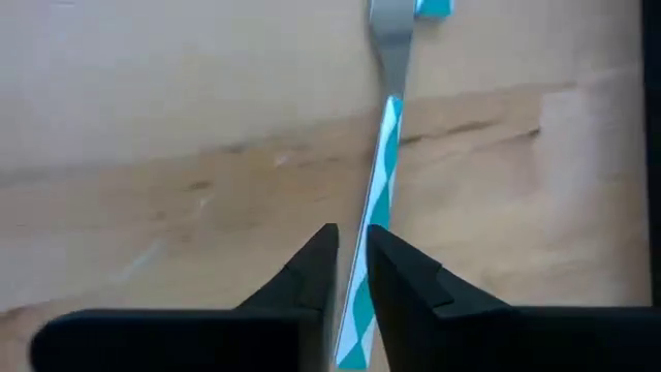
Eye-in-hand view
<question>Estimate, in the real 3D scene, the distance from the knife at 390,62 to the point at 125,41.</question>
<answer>about 107 mm</answer>
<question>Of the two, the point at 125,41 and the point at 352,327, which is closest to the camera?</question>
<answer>the point at 125,41</answer>
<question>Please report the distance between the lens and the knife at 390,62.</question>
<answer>about 146 mm</answer>
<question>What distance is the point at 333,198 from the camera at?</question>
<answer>about 150 mm</answer>
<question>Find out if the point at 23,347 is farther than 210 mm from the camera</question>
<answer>no</answer>
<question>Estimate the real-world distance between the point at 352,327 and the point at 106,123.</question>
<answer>about 134 mm</answer>
